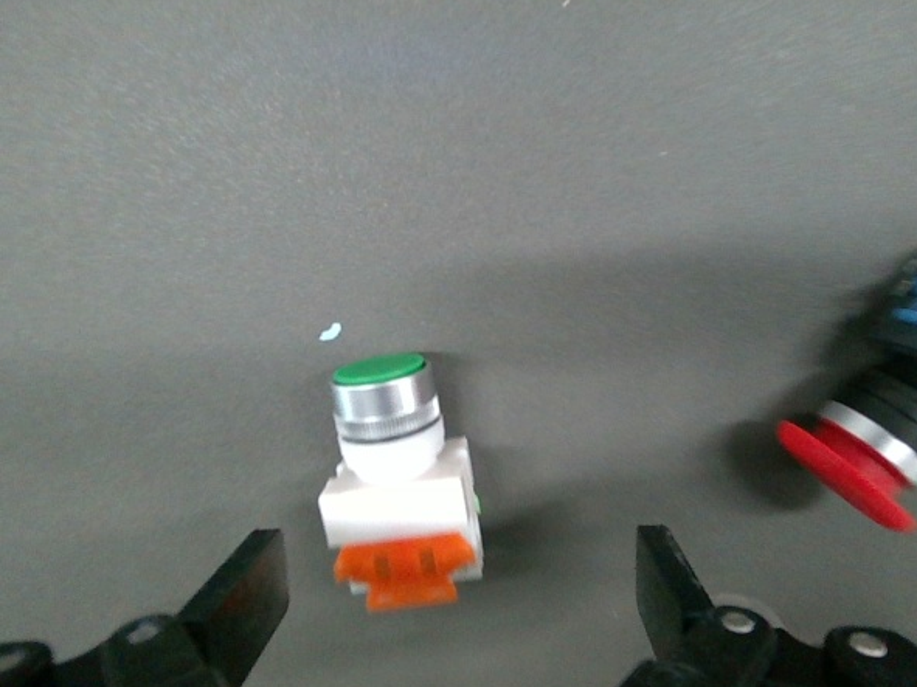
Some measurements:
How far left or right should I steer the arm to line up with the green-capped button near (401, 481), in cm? Roughly 1.6 centimetres to the left for the green-capped button near (401, 481).
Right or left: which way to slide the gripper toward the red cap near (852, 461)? Right, judging by the image.
